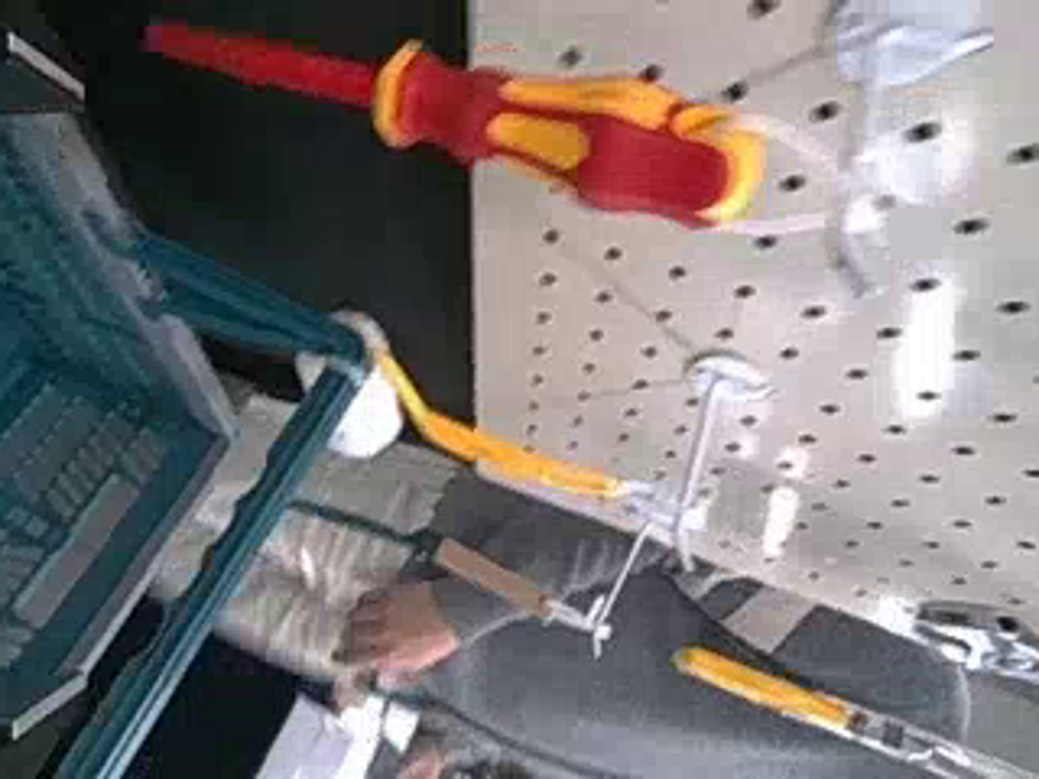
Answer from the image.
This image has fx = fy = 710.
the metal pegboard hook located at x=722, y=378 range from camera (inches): 13.5
